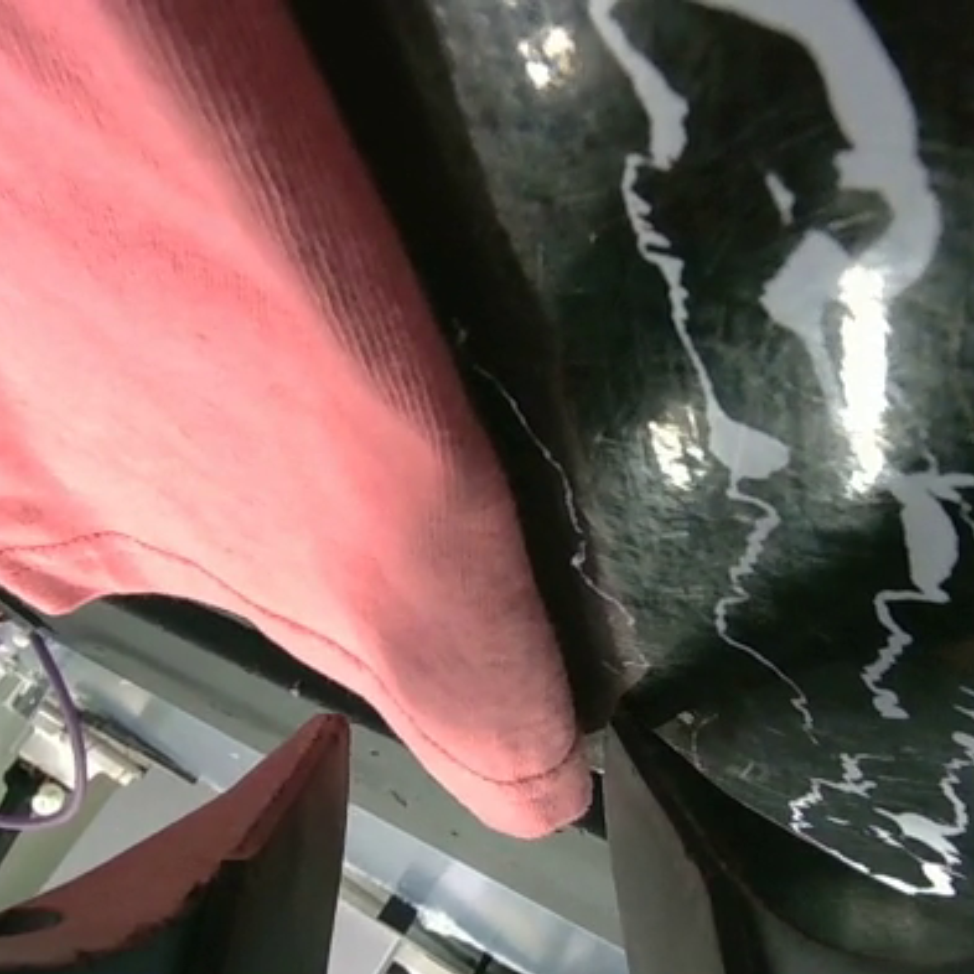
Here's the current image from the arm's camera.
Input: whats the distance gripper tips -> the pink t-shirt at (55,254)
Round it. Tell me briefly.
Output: The gap is 9 cm.
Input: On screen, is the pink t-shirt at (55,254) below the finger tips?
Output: No.
